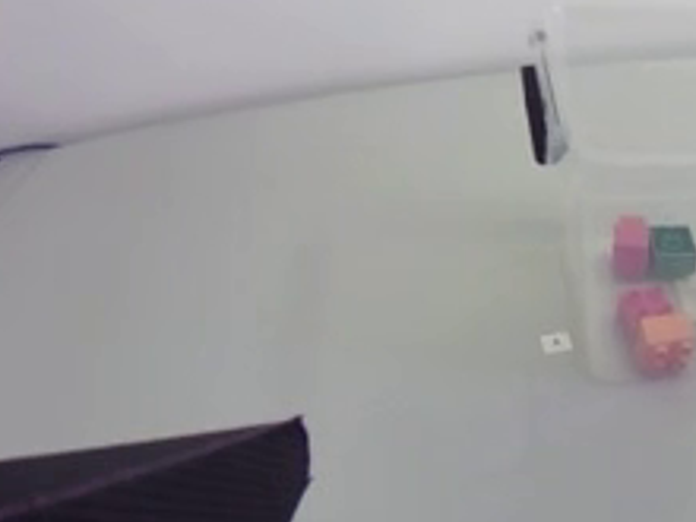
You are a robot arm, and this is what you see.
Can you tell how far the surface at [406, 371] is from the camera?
44.8 centimetres
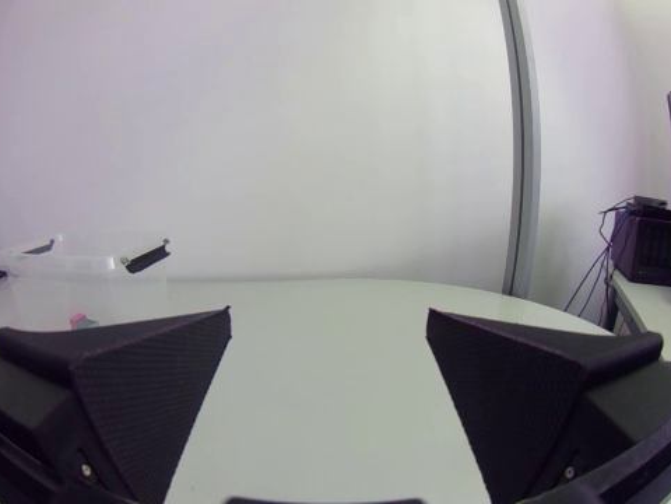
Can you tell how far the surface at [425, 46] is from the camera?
72.7 centimetres
